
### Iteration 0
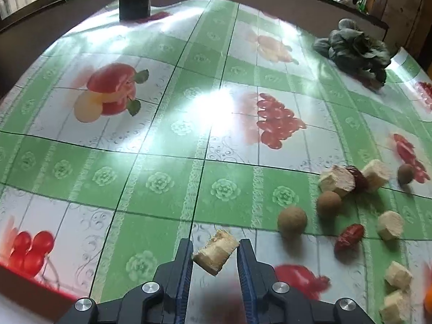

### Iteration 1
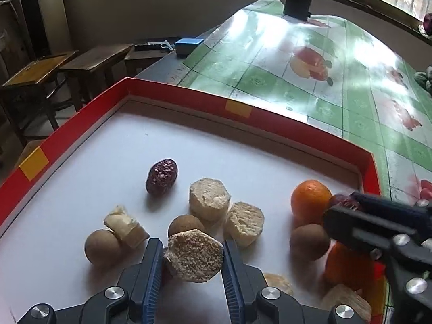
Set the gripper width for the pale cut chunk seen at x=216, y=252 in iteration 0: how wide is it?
1.4 cm

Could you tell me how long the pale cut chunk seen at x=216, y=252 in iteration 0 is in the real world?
2.4 cm

